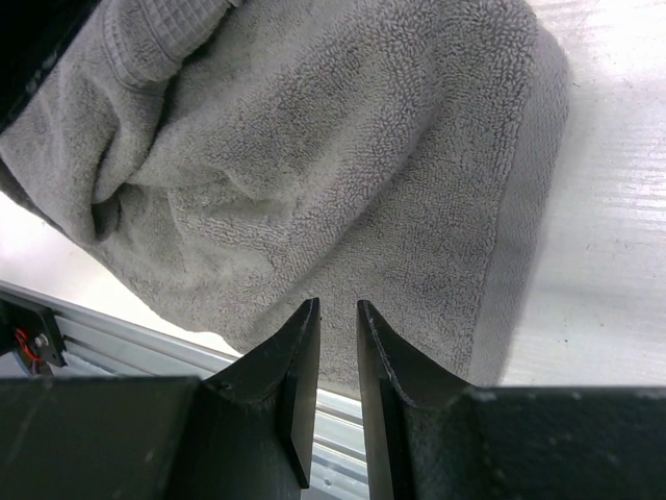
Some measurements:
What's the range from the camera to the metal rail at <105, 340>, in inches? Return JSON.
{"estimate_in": 14.7}
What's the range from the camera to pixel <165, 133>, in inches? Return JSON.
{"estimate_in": 7.1}
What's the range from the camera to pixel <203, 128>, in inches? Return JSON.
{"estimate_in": 6.4}
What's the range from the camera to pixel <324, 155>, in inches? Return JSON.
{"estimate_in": 6.3}
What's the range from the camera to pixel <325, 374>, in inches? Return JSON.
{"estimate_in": 9.4}
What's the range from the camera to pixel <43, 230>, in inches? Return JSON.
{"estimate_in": 14.2}
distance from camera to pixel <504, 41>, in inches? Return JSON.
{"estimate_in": 4.5}
